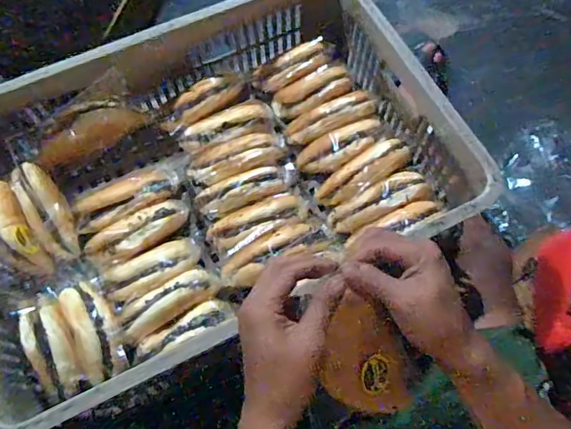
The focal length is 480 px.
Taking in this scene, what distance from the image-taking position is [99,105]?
2.269 feet

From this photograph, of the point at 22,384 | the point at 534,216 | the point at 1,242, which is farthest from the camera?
the point at 534,216

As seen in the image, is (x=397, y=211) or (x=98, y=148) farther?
(x=98, y=148)

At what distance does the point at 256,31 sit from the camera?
73.8 centimetres

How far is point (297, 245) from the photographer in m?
0.58

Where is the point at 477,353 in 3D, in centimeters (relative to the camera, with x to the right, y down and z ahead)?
(15.8, 11.4, 39.0)

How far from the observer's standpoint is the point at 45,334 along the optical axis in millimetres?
549

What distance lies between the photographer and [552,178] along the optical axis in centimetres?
99.1

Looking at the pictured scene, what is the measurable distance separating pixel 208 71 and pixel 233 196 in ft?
0.79

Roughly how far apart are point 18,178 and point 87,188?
0.10 metres

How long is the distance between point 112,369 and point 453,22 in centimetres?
117.7

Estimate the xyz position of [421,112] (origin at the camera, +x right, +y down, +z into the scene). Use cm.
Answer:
(18.2, -13.6, 63.4)

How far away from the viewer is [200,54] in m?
0.73

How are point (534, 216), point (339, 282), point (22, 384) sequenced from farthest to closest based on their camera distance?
point (534, 216)
point (22, 384)
point (339, 282)

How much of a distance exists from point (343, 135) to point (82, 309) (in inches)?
15.98

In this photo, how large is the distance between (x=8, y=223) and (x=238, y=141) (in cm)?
31.3

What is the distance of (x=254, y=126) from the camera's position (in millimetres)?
672

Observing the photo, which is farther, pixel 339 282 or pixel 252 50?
pixel 252 50

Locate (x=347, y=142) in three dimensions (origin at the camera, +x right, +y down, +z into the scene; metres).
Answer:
(0.086, -0.099, 0.653)

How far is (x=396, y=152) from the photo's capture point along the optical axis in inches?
25.18

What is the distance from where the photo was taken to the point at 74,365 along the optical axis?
552 mm

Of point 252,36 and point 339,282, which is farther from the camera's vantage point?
point 252,36

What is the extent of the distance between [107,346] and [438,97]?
19.75 inches
